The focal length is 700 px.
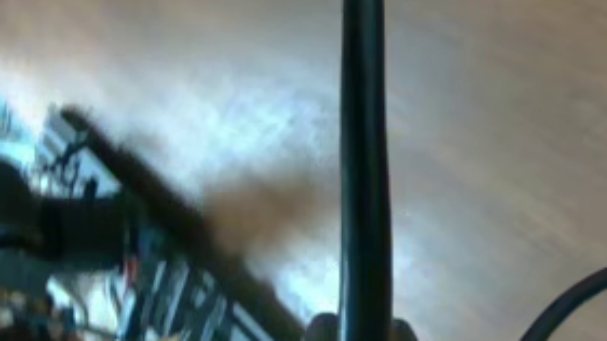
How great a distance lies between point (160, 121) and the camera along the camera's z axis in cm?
60.7

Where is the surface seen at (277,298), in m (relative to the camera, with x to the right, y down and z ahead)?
(-0.016, 0.086, 0.490)

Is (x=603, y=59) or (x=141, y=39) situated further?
(x=141, y=39)

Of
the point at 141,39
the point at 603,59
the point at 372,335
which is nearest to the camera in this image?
the point at 372,335

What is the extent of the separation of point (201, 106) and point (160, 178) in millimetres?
80

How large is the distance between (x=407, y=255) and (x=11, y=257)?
26.7 cm

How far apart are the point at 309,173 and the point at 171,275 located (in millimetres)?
141

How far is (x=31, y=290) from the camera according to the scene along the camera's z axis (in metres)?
0.520

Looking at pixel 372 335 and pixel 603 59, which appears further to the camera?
pixel 603 59

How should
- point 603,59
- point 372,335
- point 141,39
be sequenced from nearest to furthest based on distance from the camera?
point 372,335, point 603,59, point 141,39

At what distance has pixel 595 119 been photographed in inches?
12.65

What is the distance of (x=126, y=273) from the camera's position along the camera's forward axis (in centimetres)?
56.4

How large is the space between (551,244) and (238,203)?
0.823 feet

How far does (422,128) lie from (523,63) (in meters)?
0.074

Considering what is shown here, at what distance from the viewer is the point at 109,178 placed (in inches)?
24.10

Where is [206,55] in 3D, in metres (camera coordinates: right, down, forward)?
(-0.076, -0.093, 0.561)

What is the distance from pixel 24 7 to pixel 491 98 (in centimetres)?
65.4

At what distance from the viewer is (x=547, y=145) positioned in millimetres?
340

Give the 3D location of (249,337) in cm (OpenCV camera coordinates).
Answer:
(-3.4, 10.9, 48.2)

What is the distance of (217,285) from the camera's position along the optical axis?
1.641 ft

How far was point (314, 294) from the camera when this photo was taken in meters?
0.465

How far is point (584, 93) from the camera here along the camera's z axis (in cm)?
32.5
